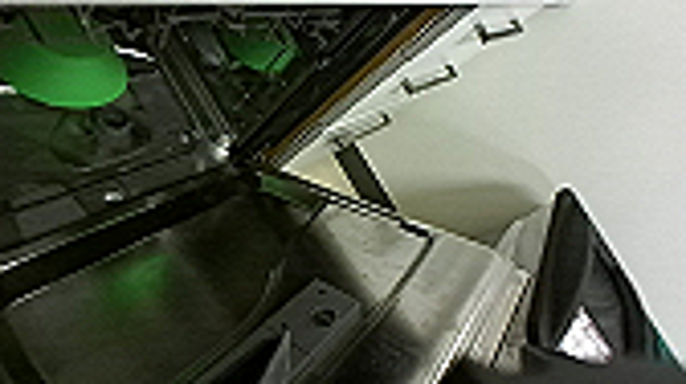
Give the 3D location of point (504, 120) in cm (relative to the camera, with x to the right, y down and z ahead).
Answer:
(43.1, -19.2, 98.9)

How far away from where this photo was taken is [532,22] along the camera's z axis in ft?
2.944

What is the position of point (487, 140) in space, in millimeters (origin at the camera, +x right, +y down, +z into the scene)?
(403, -142, 1029)

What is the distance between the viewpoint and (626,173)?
2.821ft

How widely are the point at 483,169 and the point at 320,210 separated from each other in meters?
0.587

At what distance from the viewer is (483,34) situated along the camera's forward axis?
2.151ft

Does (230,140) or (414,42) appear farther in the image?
(230,140)

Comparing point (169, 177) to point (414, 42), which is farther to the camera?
point (169, 177)

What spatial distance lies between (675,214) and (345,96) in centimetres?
79.1

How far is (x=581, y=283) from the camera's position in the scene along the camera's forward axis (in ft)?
2.095

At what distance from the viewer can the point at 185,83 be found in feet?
2.865

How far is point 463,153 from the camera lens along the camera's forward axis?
42.56 inches

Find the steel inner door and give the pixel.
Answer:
[153, 296]

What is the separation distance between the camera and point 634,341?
69.3cm

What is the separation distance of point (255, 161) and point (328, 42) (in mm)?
348

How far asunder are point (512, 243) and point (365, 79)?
1.731ft

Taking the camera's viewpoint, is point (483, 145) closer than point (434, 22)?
No

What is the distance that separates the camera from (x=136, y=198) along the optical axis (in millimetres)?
720
